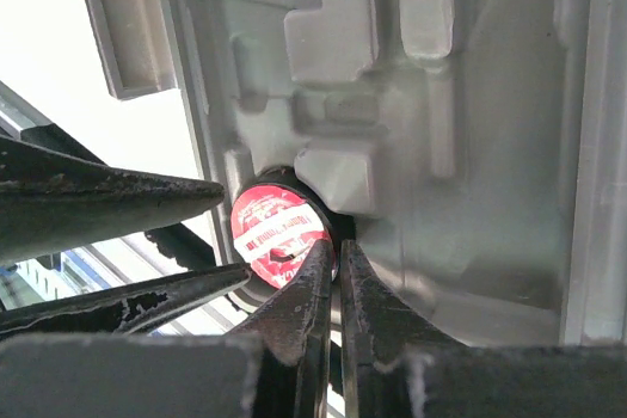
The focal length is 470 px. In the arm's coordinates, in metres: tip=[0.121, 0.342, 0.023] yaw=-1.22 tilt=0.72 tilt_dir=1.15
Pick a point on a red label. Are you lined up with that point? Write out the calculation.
Red label: at (278, 227)
Spot straight below the gripper: (335, 247)
Offset right in the image ~ -0.020 m
Offset up in the image ~ 0.004 m
Image right, in the arm's axes = (cos(yaw), sin(yaw)) = (cos(-1.22), sin(-1.22)) = (0.344, -0.939)
Image up, in the arm's axes = (-sin(yaw), cos(yaw)) = (0.939, 0.344)
Move = offset right * image right + offset up * image up = -0.020 * (0.344, -0.939) + 0.004 * (0.939, 0.344) = (-0.003, 0.020) m
Goal = tip + move = (0.121, 0.342) + (-0.003, 0.020) = (0.118, 0.362) m
Length of the move = sqrt((-0.003)**2 + 0.020**2) = 0.02022 m
Lined up (within 0.02 m)? 0.02022 >= 0.02, so no
